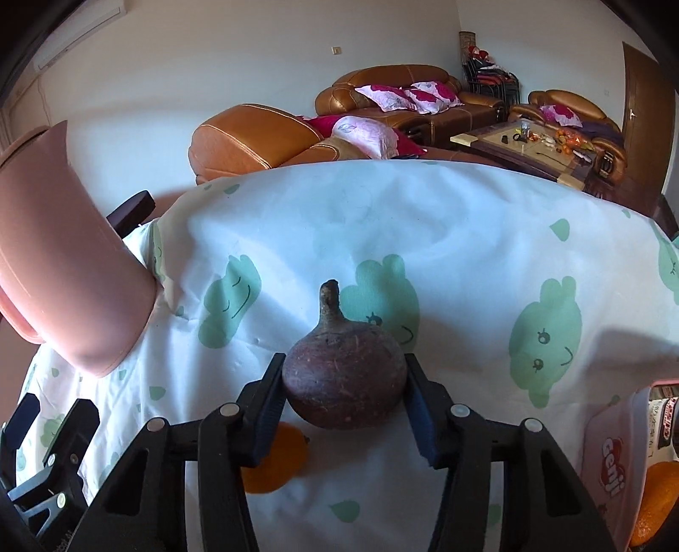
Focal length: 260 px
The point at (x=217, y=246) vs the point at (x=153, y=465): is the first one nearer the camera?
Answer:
no
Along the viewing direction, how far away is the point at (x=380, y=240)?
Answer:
12.6 centimeters
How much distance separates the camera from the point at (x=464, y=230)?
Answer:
11.3 centimeters
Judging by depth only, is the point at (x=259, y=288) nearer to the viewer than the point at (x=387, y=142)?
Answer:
yes
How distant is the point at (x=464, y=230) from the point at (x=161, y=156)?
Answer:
220.7 centimeters
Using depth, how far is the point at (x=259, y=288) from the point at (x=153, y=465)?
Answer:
12.1 centimeters
